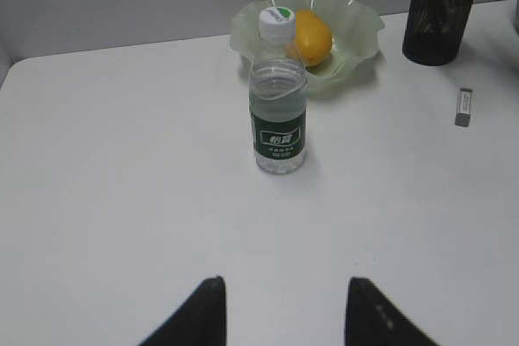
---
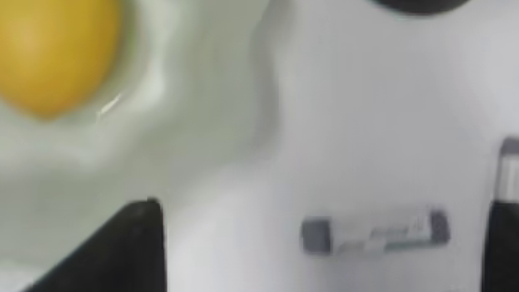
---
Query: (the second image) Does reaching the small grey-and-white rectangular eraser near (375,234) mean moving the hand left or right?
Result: Right
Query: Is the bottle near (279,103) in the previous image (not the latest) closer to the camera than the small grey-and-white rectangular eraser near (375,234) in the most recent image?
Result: No
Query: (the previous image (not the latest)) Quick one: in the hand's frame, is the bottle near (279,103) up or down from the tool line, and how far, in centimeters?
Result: Up 0.9 cm
